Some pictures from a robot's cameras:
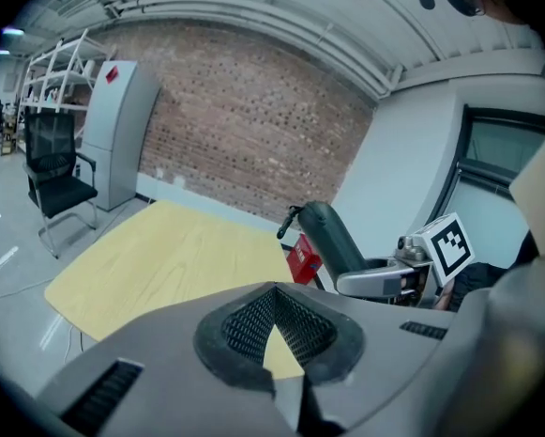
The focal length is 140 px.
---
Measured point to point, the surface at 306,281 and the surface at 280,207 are 98cm apart.
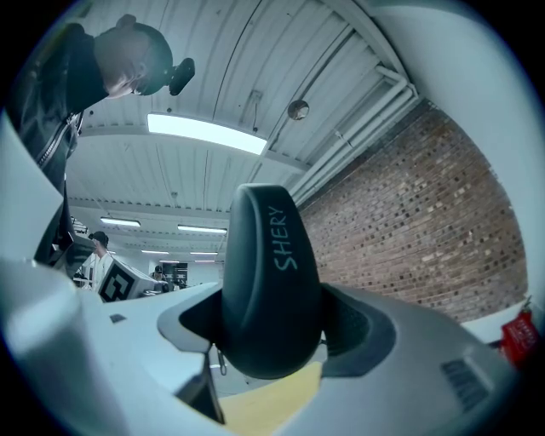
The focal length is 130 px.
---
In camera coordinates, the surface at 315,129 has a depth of 146cm.
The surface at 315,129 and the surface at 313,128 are 4cm apart.
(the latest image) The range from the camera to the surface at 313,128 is 145cm.
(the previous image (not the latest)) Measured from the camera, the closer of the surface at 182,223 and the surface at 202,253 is the surface at 202,253.
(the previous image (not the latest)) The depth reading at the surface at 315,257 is 123cm.
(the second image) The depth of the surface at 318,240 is 203cm.
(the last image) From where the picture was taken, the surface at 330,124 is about 140cm away.
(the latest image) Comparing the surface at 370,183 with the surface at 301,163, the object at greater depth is the surface at 301,163.
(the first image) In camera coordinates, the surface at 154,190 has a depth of 155cm.
